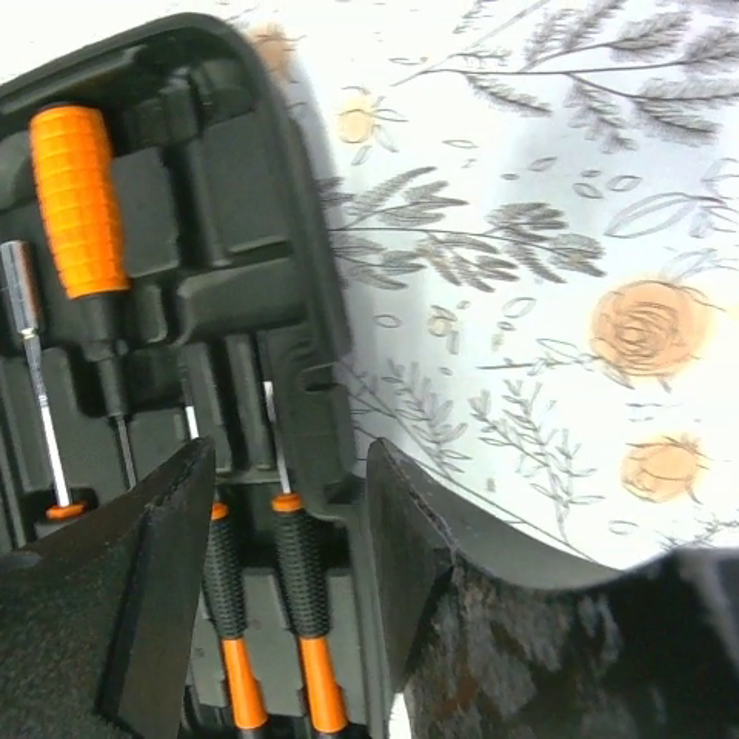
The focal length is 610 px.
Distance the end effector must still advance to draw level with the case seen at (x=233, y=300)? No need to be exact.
6 cm
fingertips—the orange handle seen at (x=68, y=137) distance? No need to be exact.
13 cm
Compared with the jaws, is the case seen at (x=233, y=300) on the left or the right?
left
